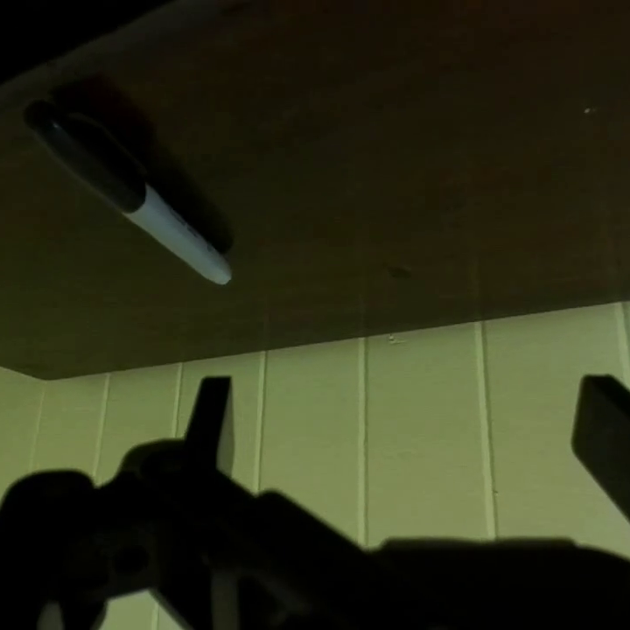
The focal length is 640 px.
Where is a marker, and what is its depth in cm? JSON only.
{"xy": [77, 141], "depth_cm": 21.4}
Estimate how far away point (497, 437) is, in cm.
37.7
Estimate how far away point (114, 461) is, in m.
0.535
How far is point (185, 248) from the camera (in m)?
0.287
